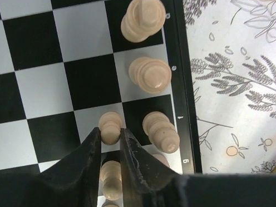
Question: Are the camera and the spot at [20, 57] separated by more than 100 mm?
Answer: Yes

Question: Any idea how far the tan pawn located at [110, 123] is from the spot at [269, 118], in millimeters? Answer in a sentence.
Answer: The distance of the tan pawn located at [110, 123] from the spot at [269, 118] is about 121 mm.

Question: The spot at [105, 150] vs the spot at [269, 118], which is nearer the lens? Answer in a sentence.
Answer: Comparing the spot at [105, 150] and the spot at [269, 118], the smaller distance from the camera belongs to the spot at [105, 150].

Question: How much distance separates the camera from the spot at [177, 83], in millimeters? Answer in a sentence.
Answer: From where the picture was taken, the spot at [177, 83] is about 157 mm away.

